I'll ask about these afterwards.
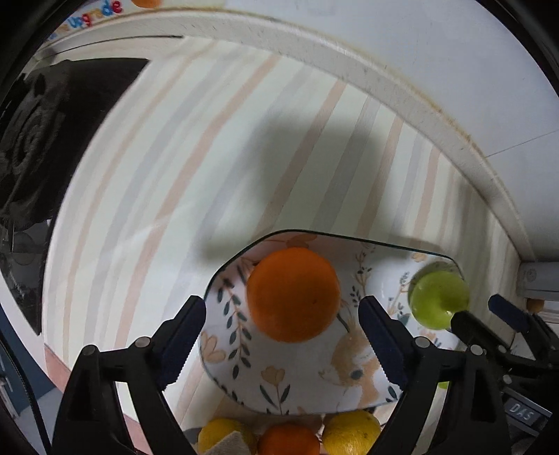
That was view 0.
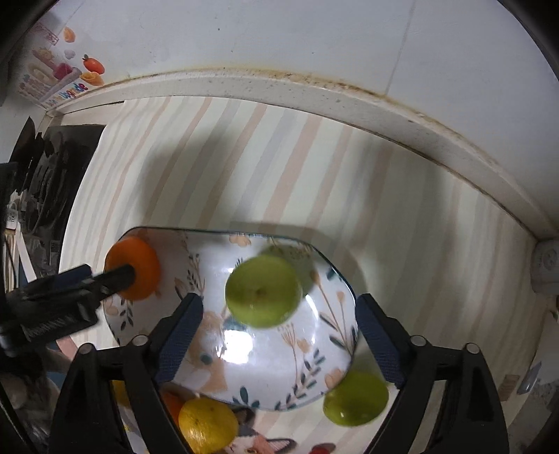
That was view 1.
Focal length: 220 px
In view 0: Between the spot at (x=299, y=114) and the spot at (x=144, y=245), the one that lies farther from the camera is the spot at (x=299, y=114).
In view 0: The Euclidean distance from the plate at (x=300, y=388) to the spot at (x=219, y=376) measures 0.072 m.
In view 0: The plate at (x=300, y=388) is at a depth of 0.157 m.
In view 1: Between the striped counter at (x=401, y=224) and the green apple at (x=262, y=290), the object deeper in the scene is the striped counter.
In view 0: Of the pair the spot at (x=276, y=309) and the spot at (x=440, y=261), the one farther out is the spot at (x=440, y=261).
